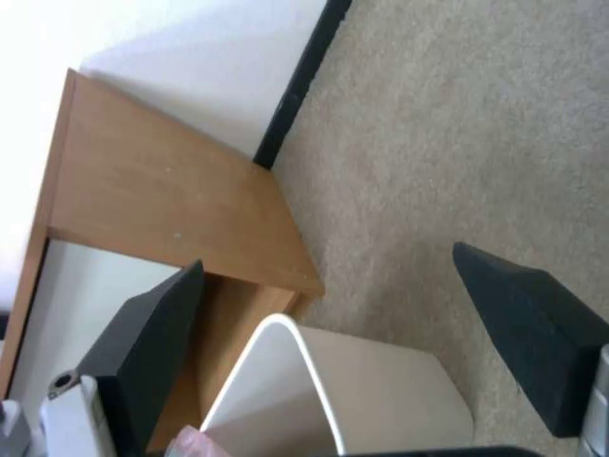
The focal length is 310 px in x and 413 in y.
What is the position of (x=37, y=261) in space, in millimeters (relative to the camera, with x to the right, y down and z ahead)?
(-272, 23, 308)

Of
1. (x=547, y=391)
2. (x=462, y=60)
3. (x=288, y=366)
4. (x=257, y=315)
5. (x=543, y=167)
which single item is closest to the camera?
(x=547, y=391)

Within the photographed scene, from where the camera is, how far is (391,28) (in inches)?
22.82

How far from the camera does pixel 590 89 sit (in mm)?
349

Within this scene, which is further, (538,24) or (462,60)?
(462,60)

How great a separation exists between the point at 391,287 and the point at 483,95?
0.247 m

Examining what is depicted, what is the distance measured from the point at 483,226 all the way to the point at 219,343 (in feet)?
1.829

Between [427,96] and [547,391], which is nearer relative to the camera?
[547,391]

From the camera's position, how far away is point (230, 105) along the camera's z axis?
0.683 meters

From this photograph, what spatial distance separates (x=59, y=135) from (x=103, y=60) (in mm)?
196

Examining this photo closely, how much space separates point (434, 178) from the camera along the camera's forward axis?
0.469 m

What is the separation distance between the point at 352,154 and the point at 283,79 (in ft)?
0.754

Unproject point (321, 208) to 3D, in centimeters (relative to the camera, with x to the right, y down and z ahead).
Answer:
(3.1, -3.4, 64.1)

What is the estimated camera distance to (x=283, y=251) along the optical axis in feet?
1.935

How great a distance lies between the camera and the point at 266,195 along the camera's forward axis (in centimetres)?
68.8

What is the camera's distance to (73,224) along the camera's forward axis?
13.22 inches

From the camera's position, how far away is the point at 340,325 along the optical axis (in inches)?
21.71

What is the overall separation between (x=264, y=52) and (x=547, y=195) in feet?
1.770

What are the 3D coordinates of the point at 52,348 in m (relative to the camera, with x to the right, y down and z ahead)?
(-0.323, 0.113, 0.389)

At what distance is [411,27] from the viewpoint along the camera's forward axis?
54.6 centimetres

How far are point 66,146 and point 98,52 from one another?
0.210 meters

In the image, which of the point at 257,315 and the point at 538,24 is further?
the point at 257,315

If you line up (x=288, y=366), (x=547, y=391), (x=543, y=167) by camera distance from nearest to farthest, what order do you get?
(x=547, y=391) → (x=288, y=366) → (x=543, y=167)
